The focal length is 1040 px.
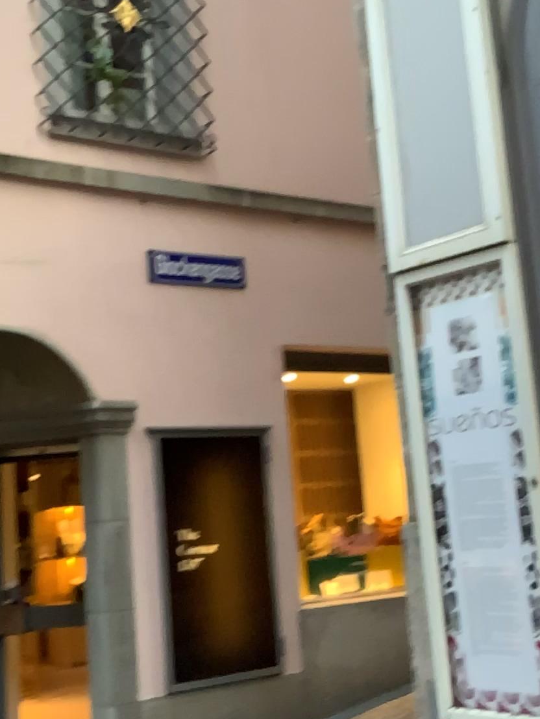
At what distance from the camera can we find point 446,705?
3671 millimetres

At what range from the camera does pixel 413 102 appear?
3.88m

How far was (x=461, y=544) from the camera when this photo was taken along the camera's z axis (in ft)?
12.1

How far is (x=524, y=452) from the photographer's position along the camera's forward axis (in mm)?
3485

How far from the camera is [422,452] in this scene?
150 inches

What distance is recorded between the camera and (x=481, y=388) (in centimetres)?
365

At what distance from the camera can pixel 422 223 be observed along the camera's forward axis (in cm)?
384
